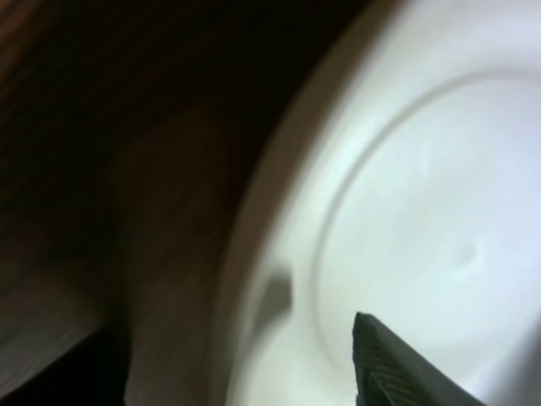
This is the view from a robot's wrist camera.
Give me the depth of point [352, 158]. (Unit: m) 0.104 m
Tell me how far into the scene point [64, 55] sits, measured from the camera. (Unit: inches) 2.7 in
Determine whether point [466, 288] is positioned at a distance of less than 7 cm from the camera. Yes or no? no
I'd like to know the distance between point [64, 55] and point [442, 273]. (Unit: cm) 13.1 cm
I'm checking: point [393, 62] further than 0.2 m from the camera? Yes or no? no
